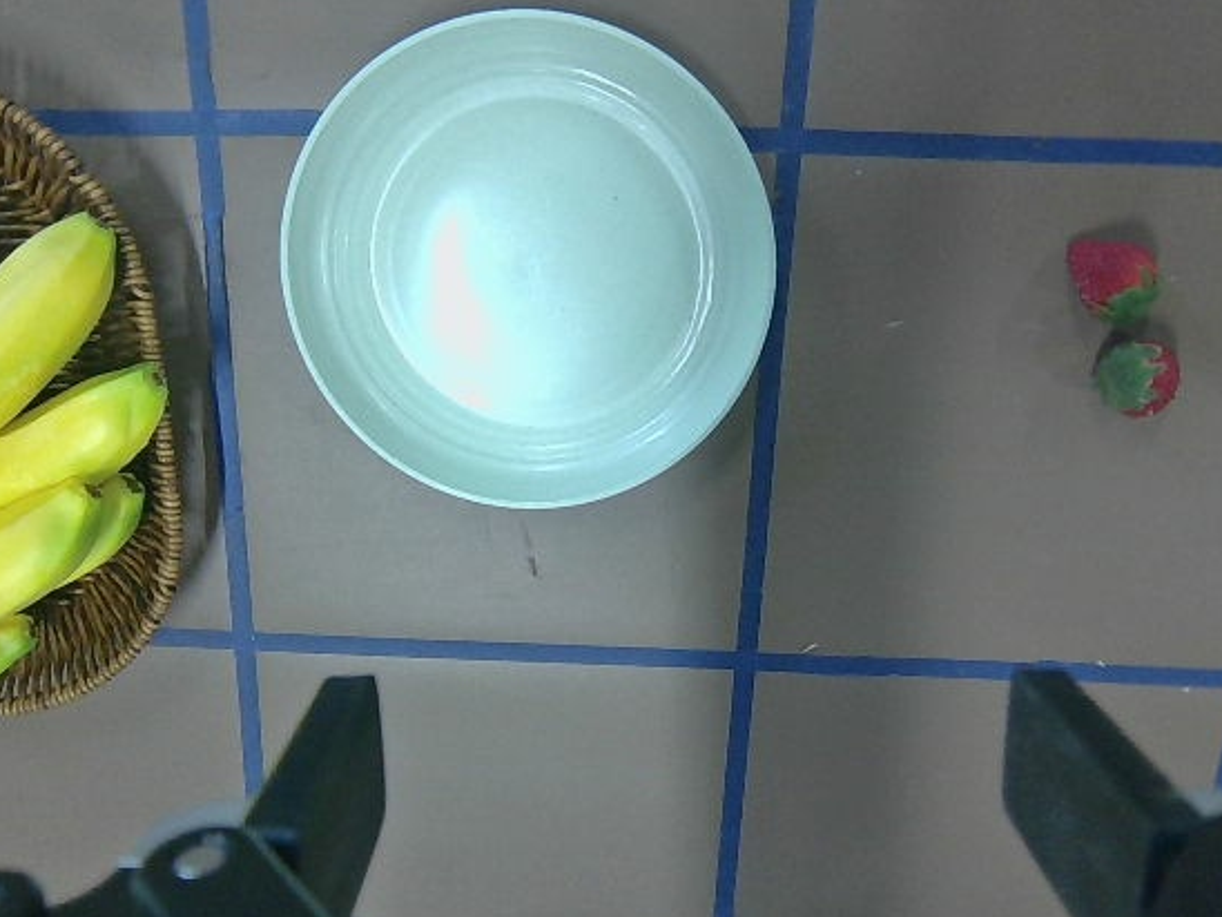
Width of the plate seen at (527, 255) please. Report lengths in centimeters.

approximately 19.6 centimetres

What's the range from the camera to the plate seen at (527, 255)? Report lengths in centimeters.

approximately 43.2 centimetres

